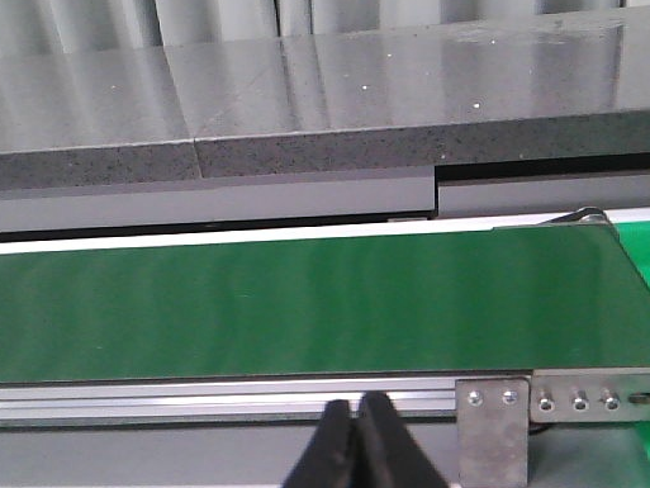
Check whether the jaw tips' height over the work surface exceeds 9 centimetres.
yes
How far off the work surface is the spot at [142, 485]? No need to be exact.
Measured up from the work surface, the spot at [142, 485] is at 0 centimetres.
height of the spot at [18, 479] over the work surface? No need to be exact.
Relative to the work surface, the height of the spot at [18, 479] is 0 centimetres.
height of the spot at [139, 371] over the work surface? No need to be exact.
The spot at [139, 371] is 7 centimetres above the work surface.
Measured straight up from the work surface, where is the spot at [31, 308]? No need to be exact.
Measured up from the work surface, the spot at [31, 308] is at 7 centimetres.
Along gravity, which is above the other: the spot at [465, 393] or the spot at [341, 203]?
Of the spot at [465, 393] and the spot at [341, 203], the spot at [465, 393] is higher.
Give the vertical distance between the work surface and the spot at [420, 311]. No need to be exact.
Relative to the work surface, the height of the spot at [420, 311] is 7 centimetres.
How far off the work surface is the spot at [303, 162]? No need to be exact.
Relative to the work surface, the height of the spot at [303, 162] is 6 centimetres.
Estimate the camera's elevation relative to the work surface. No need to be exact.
The lens's height over the work surface is 25 centimetres.
